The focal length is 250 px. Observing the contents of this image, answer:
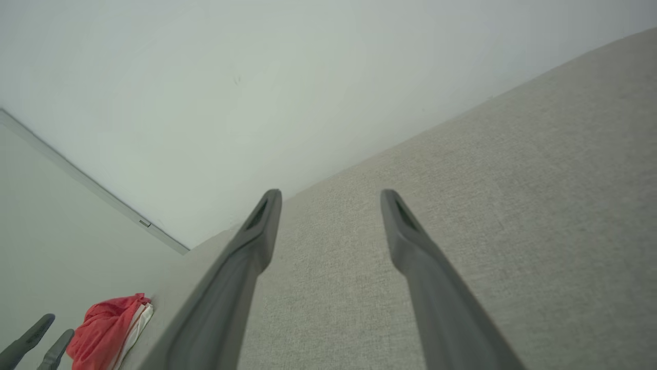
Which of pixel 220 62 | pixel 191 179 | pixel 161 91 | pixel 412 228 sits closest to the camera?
pixel 412 228

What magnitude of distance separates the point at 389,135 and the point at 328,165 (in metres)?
0.172

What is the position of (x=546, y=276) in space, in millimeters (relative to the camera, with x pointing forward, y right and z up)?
(163, 148, -64)

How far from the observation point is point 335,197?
402 millimetres

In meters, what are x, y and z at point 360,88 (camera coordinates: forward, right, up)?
(0.540, 0.071, 0.201)

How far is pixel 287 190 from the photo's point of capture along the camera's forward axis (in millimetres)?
723

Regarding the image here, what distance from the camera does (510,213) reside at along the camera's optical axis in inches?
8.25

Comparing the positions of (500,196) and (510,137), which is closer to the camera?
(500,196)

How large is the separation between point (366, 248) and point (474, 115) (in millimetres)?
251

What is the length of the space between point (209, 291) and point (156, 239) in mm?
1041

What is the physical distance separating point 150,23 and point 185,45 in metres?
0.087

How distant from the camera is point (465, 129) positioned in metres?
0.341

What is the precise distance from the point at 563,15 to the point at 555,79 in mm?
230

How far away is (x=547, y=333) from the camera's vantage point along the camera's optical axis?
0.143 meters

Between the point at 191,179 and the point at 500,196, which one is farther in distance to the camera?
the point at 191,179

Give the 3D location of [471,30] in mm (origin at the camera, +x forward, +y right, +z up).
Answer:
(453, 267, 281)

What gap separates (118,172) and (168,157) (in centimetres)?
22.3

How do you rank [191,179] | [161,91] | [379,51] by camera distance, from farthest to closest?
[191,179] → [161,91] → [379,51]

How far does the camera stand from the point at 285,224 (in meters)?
0.433

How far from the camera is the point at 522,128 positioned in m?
0.276

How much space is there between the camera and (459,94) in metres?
0.519

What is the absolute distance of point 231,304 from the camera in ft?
0.210
